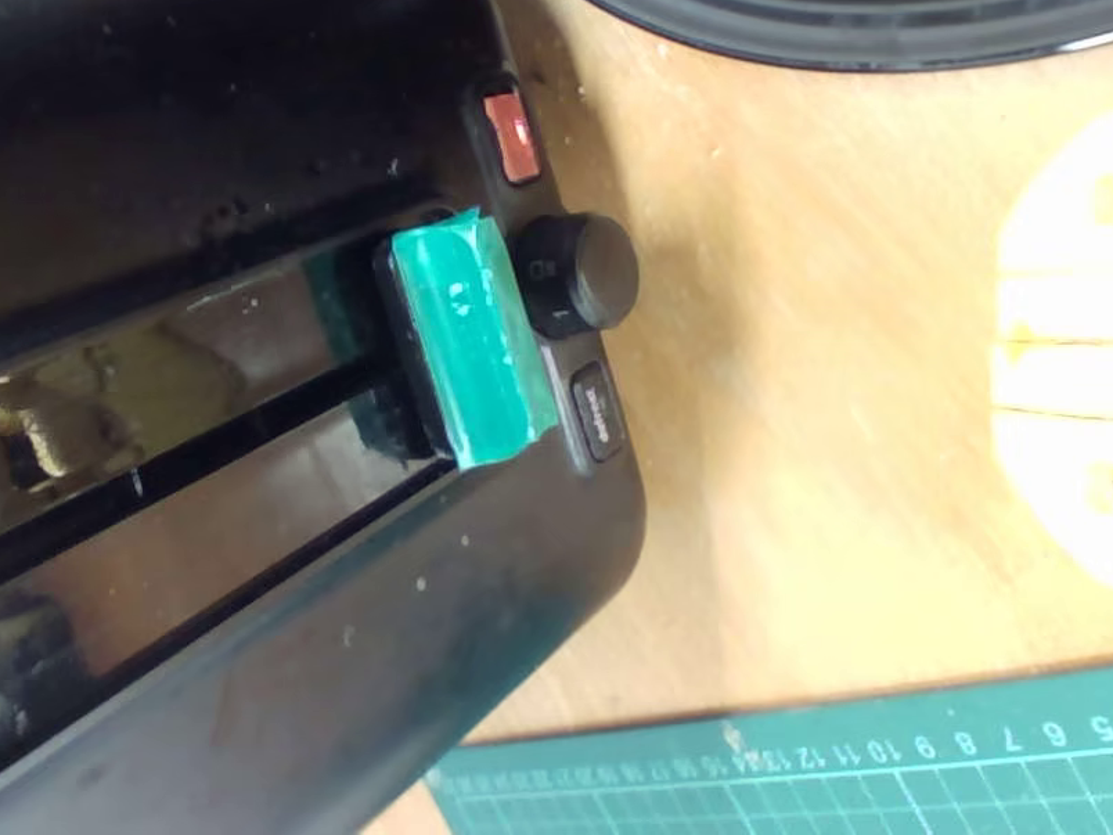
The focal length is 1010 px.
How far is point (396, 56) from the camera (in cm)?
29.7
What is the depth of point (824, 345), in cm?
32.2
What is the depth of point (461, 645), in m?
0.288
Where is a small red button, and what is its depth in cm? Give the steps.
Pixel: (504, 110)
Endpoints: (500, 95), (527, 182)
Size in pixels = sqrt((527 - 500)^2 + (182 - 95)^2) = 91 px
Actual size: about 2.9 cm
Distance from the camera = focal length * actual size / size in pixels = 1010 * 2.9 / 91 = 32.2 cm
